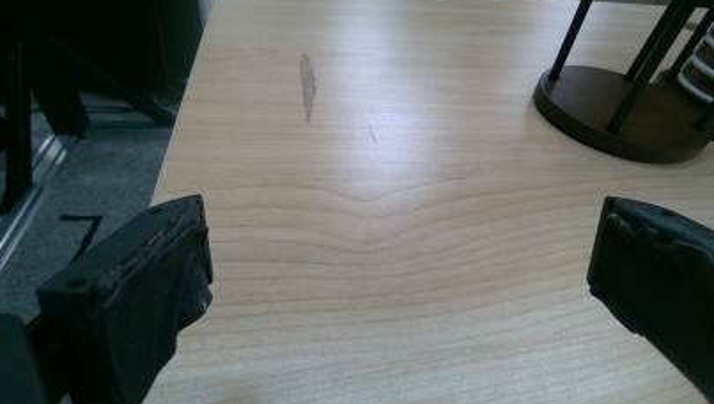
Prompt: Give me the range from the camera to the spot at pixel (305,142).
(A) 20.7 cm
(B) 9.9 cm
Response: A

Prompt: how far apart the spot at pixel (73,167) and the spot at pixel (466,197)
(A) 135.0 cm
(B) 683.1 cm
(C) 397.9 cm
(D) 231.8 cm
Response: A

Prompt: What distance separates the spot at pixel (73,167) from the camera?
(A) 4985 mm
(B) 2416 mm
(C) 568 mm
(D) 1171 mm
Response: D

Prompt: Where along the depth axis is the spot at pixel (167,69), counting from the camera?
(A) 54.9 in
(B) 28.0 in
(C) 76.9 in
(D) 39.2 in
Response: A

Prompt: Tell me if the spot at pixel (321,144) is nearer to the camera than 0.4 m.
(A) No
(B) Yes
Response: B

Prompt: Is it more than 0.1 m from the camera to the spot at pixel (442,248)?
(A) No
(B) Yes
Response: B

